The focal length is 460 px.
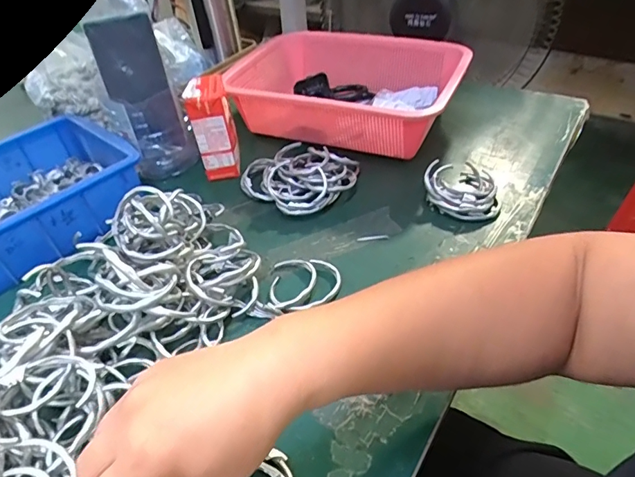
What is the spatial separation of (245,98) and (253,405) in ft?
1.482

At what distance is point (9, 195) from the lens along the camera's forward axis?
1.817ft

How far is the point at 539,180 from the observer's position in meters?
0.521

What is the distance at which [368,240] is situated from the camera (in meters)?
0.469

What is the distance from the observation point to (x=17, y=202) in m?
0.539

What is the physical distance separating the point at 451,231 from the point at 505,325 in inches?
8.49

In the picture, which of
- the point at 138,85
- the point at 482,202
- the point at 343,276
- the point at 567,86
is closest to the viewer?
the point at 343,276

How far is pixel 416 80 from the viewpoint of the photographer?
2.214ft

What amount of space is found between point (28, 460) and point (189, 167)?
1.238ft

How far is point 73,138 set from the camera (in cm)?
58.2

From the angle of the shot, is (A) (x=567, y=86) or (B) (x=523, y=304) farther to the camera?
(A) (x=567, y=86)

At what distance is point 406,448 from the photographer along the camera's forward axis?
0.315 m

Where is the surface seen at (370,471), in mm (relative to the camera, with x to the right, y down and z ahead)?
(35, 154, 304)

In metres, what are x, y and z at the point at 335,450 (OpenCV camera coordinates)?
(0.012, 0.145, 0.316)

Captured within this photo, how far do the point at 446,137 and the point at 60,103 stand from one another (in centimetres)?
49.2

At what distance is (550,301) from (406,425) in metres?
0.134

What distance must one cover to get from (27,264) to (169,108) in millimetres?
238

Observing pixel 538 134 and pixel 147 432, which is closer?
pixel 147 432

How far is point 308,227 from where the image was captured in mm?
492

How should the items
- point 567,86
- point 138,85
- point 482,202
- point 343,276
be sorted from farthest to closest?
point 567,86
point 138,85
point 482,202
point 343,276

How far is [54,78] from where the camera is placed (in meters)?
0.610

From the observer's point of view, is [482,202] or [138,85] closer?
[482,202]

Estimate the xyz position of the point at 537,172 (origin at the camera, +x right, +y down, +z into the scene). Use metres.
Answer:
(0.253, -0.076, 0.529)
